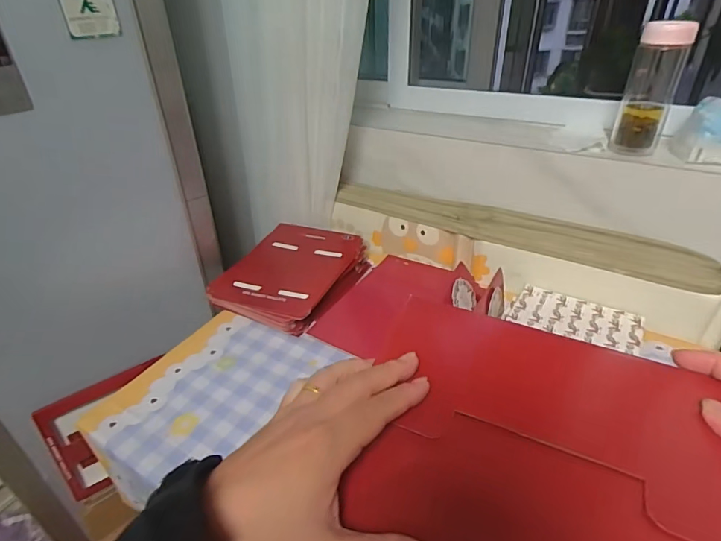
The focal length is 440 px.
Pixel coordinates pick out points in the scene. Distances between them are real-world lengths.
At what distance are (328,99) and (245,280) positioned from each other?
1.177 ft

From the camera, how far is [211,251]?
0.827 meters

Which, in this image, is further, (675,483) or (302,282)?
(302,282)

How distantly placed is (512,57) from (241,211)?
761mm

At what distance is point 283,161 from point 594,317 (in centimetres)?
62.9

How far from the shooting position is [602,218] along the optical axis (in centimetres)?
79.1

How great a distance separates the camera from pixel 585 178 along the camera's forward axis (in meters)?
0.779

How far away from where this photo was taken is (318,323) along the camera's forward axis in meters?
0.726

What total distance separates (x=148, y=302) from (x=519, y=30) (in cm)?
119.6

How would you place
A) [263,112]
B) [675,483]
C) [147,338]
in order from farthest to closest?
[147,338]
[263,112]
[675,483]

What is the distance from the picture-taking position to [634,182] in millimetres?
751

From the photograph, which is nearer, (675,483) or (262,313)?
(675,483)

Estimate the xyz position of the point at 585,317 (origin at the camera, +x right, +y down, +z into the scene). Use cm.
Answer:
(34.6, 7.4, 70.8)

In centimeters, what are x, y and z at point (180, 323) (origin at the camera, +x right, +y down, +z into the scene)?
(-58.0, 17.1, 138.3)

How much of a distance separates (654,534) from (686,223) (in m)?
0.657

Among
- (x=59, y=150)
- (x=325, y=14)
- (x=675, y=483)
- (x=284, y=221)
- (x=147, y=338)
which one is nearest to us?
(x=675, y=483)

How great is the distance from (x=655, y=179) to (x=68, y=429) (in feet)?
3.509

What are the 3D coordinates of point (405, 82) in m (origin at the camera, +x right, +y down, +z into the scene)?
(0.095, -0.409, 0.970)

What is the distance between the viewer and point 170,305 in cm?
131.1

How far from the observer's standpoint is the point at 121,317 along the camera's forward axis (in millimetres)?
1169

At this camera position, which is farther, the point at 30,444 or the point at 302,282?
the point at 30,444

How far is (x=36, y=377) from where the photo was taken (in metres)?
1.024

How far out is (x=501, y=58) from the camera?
1.125 metres
